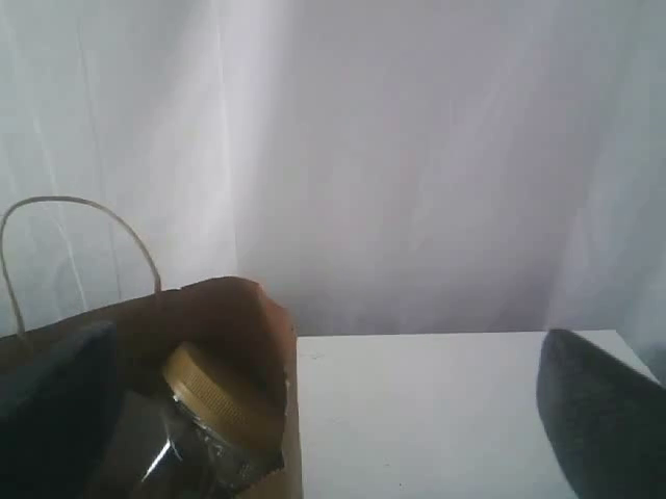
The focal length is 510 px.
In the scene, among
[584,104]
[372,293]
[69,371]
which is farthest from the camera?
[372,293]

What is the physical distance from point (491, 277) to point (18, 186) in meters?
0.631

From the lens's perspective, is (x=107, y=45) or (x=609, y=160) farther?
(x=609, y=160)

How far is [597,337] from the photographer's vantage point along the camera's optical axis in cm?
72.4

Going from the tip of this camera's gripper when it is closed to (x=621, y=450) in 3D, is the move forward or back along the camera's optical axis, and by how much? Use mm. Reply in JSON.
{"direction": "back", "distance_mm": 30}

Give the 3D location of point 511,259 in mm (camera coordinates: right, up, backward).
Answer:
(260, -47, -743)

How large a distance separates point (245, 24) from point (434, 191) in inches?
12.16

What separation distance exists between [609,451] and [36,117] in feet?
2.026

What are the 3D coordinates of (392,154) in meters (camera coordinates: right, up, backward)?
(0.076, 0.090, -0.635)

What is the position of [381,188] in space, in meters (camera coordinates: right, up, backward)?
(0.064, 0.049, -0.658)

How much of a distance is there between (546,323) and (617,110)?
347 mm

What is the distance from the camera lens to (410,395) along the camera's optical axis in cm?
60.9

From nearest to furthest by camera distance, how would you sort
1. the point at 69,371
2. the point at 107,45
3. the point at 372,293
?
the point at 69,371
the point at 107,45
the point at 372,293

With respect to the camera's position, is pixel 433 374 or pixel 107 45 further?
pixel 433 374

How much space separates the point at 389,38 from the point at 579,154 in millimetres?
295

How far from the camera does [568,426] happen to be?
0.107 metres

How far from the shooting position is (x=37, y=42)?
20.57 inches

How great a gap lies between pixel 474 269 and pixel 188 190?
413mm

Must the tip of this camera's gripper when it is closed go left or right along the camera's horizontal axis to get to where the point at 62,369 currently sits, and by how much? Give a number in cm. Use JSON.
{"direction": "left", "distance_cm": 4.8}

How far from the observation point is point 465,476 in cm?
52.6

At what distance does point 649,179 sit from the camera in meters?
0.690

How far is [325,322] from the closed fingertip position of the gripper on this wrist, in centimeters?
65.7

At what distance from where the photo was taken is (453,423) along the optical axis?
0.579 m

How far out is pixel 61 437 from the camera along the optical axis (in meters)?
0.094

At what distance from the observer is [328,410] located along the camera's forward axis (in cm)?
58.2

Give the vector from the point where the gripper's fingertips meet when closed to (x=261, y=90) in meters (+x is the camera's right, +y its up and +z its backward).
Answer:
(-0.077, 0.184, -0.456)

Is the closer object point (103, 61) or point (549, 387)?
point (549, 387)
